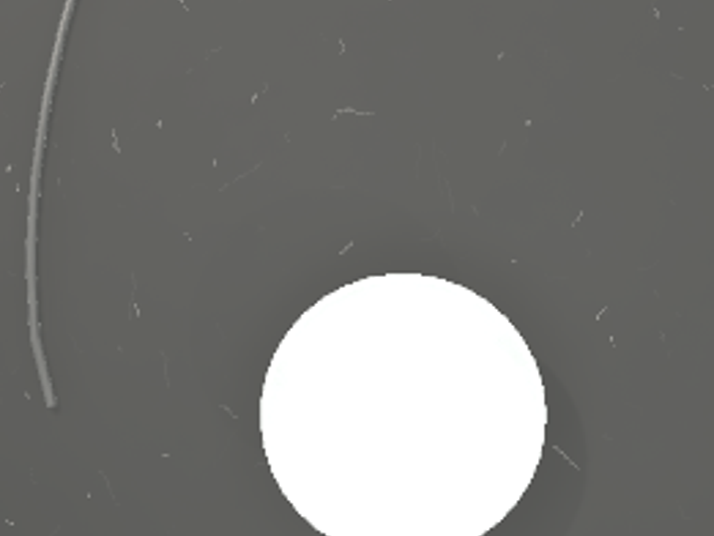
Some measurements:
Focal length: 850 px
the bowl at (403, 417) observed depth	40 centimeters
point (313, 370) observed depth	40 centimeters
point (343, 250) depth from viewpoint	42 centimeters
lens-to-point (671, 181) distance	40 centimeters
dist the bowl at (403, 417) to point (698, 1)	26 centimeters
point (6, 510) z-depth	43 centimeters
